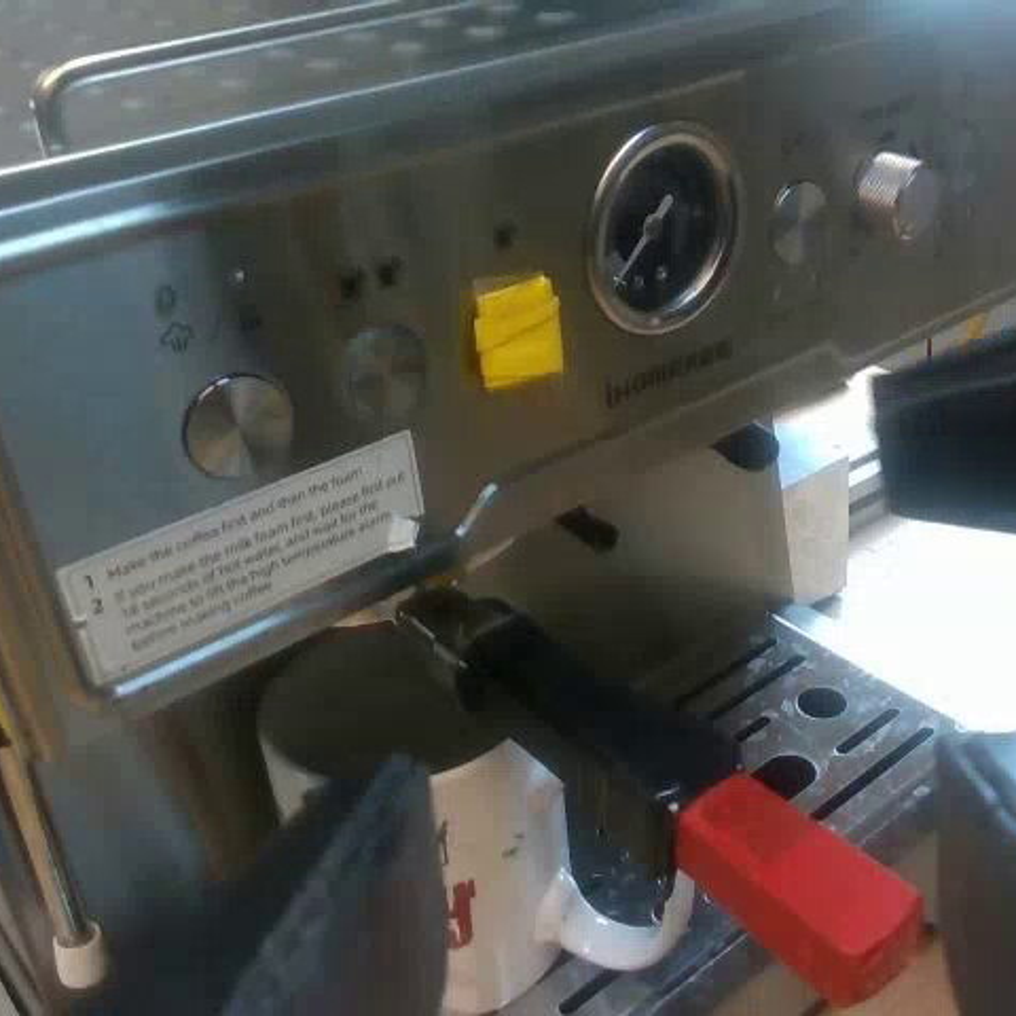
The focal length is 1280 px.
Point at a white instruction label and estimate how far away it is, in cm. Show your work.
Pixel: (174, 587)
Edge pixels: (81, 627), (419, 492)
Size in the image = √((419 − 81)² + (627 − 492)²) = 364 px
Physical size ≈ 6.9 cm
Distance = focal length × physical size ÷ size in the image = 1280 × 6.9 ÷ 364 = 24.3 cm
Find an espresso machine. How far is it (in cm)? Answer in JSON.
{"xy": [367, 305], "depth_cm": 23.6}
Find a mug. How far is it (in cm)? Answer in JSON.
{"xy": [354, 699], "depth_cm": 34.7}
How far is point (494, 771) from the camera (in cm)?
33.0
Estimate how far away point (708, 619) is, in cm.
52.2
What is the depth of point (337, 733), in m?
0.336
